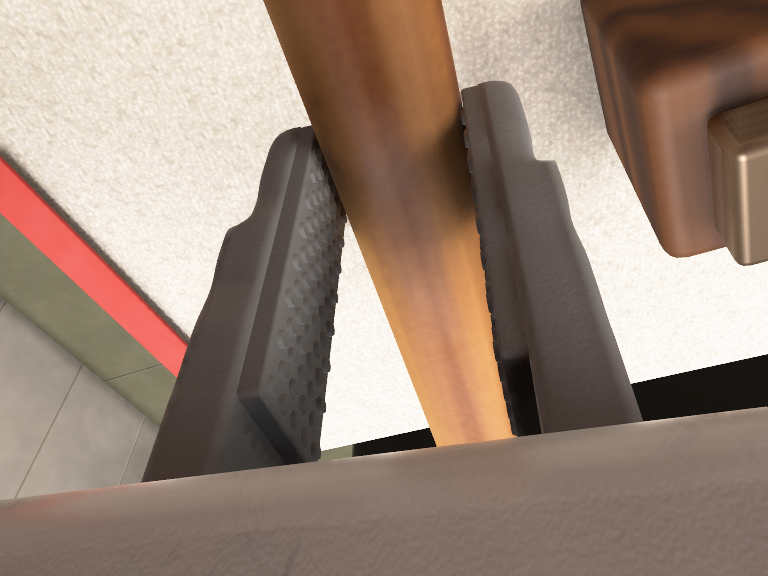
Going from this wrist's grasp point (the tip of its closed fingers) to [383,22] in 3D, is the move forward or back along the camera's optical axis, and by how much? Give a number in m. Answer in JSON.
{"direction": "back", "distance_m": 0.044}

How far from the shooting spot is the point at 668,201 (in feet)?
0.84

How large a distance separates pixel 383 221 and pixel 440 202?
0.041 feet

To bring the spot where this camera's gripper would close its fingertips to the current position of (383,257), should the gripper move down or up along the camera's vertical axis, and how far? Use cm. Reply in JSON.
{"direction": "down", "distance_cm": 3.3}

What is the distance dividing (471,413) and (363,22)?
0.362 ft

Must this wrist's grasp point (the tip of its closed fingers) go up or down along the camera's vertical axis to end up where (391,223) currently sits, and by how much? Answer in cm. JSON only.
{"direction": "down", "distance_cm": 2.6}

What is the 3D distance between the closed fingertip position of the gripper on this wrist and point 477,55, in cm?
22.6

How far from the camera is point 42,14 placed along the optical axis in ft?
1.09

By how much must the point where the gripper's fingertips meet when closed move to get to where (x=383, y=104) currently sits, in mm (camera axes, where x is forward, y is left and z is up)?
(-35, 4, -7)

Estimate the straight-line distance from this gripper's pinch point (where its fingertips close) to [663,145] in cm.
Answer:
14.6

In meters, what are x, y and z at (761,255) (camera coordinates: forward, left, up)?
(0.236, -0.148, 0.013)

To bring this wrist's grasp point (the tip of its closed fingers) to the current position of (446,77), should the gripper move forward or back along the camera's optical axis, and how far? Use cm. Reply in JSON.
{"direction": "back", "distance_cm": 3.2}

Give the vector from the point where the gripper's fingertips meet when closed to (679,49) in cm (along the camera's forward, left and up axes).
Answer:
(8.5, -10.7, 5.1)

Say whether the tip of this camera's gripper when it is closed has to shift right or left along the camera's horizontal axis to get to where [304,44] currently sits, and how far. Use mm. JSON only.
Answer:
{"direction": "left", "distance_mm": 17}

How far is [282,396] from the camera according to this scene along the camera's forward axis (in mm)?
83

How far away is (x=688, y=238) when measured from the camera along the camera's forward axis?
269 millimetres

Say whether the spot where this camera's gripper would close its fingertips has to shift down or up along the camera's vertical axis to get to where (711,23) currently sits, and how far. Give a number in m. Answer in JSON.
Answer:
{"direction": "up", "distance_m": 0.062}

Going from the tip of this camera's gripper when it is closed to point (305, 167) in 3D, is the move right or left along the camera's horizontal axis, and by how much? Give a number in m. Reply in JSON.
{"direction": "left", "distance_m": 0.019}

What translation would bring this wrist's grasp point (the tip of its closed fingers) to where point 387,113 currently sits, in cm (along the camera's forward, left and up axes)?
(-3.4, 0.3, -0.8)
